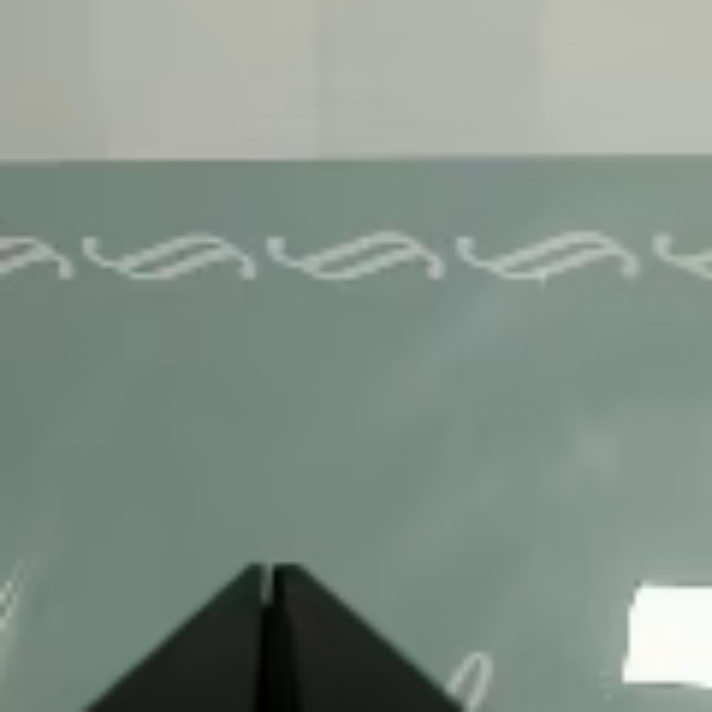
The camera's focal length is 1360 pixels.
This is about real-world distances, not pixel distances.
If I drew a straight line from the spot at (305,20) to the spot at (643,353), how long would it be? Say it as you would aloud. ten centimetres
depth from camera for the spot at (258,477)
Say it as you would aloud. thirty centimetres
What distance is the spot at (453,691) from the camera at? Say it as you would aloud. thirty-two centimetres
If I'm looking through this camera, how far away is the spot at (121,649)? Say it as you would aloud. thirty-two centimetres
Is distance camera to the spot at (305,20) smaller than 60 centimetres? yes
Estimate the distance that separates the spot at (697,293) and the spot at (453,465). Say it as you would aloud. six centimetres
